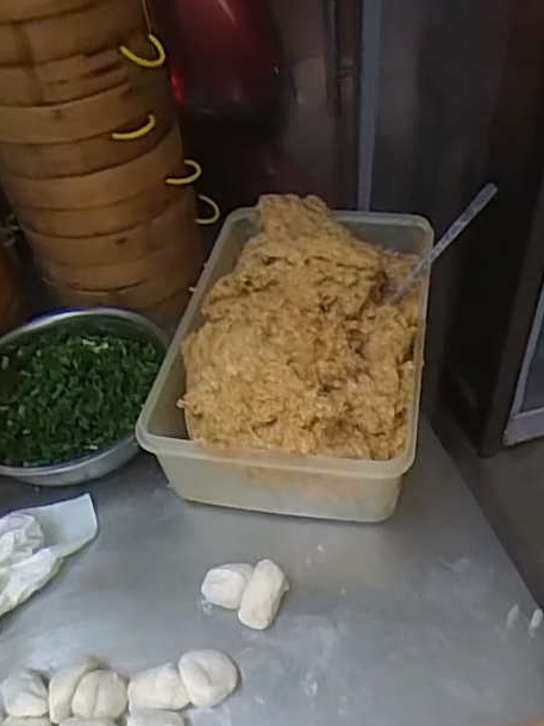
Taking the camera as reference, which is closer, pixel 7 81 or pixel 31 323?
pixel 7 81

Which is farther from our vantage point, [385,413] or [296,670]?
[385,413]

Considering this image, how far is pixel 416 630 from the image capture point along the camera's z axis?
0.469 m

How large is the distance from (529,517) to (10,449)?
1142 millimetres

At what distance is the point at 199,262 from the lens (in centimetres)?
72.7

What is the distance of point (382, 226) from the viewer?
2.251 feet

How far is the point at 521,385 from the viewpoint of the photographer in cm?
137.0

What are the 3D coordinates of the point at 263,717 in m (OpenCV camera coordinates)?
(-0.006, 0.242, 0.436)

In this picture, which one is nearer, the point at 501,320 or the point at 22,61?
the point at 22,61

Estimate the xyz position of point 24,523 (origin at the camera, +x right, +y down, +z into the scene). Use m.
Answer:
(-0.190, 0.124, 0.517)

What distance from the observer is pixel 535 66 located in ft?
3.566

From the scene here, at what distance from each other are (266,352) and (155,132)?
0.801ft

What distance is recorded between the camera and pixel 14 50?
0.529 m

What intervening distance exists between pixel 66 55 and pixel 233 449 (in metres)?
0.328

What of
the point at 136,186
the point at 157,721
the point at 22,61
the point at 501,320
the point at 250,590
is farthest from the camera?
the point at 501,320

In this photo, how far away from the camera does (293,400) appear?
48.2 centimetres

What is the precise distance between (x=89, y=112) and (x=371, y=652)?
0.481 m

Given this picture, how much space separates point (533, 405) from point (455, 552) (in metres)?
0.982

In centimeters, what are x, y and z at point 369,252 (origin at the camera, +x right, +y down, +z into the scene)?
(8.2, -9.1, 56.6)

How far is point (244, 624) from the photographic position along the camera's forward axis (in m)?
0.482

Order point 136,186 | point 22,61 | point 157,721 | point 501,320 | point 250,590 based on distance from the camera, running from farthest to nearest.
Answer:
point 501,320
point 136,186
point 22,61
point 250,590
point 157,721

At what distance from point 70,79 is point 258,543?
396mm

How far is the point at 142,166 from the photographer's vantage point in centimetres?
62.5
